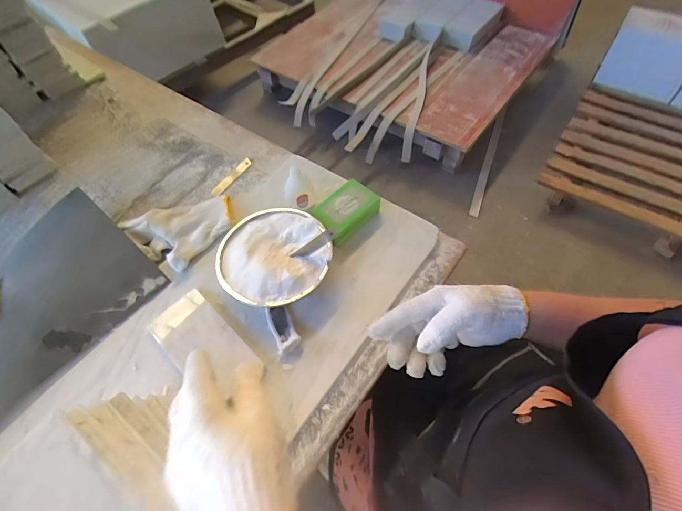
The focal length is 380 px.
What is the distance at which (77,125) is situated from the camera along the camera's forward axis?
0.710m

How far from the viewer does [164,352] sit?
0.470 meters

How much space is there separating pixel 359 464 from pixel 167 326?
350 millimetres

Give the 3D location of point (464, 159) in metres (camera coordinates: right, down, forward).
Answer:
(0.587, -0.459, 1.826)

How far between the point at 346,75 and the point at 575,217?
61.44 inches

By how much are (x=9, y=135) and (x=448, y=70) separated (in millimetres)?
2032

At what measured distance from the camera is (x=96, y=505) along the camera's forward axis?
293 millimetres

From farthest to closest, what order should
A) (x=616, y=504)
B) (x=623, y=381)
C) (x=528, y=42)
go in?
(x=528, y=42) → (x=623, y=381) → (x=616, y=504)

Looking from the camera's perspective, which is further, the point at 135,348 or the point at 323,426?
the point at 135,348

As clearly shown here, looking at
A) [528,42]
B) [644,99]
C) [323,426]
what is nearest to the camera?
[323,426]

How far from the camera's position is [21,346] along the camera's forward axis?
18.26 inches

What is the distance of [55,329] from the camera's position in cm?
47.5

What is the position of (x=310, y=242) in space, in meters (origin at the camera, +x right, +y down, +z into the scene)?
(-0.039, -0.016, 0.490)

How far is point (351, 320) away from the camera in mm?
494

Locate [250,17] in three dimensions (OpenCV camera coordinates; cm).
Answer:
(-43.7, -115.6, 185.9)

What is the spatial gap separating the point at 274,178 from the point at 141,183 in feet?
0.728

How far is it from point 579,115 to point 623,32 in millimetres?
362

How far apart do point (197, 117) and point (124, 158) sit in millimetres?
148

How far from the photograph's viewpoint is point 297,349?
46.5 cm

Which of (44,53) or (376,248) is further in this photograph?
(44,53)

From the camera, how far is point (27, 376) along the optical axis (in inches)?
17.80

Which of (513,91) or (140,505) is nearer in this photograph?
(140,505)

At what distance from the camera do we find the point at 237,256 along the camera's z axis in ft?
1.604
